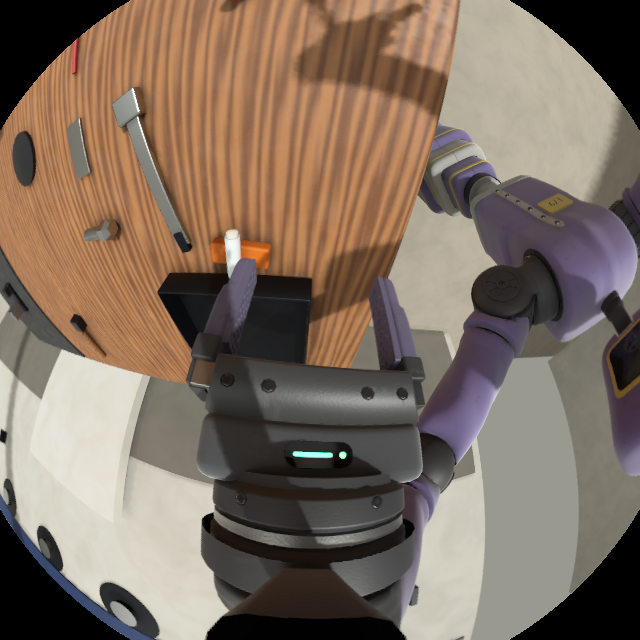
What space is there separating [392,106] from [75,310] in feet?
4.248

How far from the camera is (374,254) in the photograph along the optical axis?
1.404ft

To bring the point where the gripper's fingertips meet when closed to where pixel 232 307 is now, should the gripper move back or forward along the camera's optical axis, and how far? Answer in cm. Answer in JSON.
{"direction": "back", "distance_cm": 3.4}

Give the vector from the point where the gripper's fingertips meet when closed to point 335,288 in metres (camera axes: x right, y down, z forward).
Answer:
(0.038, -0.047, 0.377)

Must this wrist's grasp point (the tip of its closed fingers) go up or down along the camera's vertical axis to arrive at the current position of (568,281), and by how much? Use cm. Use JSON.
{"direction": "up", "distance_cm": 1.9}

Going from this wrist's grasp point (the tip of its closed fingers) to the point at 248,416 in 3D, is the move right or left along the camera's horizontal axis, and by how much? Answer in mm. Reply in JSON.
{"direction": "left", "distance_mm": 18}

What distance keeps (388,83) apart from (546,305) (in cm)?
36.6

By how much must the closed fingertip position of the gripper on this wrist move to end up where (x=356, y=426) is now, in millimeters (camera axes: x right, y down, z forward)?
(13, 57, -66)

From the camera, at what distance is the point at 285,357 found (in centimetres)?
74.8

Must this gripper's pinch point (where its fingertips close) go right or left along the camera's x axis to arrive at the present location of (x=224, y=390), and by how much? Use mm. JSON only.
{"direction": "left", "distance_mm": 26}

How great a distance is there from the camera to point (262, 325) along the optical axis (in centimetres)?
61.0

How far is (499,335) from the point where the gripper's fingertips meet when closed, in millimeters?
231

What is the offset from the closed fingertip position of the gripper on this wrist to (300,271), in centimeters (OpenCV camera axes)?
(-3.9, -7.8, 34.0)

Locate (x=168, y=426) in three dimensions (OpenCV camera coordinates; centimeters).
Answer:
(-110.1, 77.4, 124.0)

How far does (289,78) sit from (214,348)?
14.24 inches

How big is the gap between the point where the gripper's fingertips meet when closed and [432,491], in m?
0.197

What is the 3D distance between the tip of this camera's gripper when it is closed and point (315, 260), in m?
0.331

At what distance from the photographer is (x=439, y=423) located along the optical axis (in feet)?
0.629

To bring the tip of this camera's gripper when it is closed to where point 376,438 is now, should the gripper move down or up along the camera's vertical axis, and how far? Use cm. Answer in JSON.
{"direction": "down", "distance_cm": 6.0}

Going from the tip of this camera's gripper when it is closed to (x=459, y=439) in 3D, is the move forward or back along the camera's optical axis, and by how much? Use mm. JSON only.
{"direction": "forward", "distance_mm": 48}
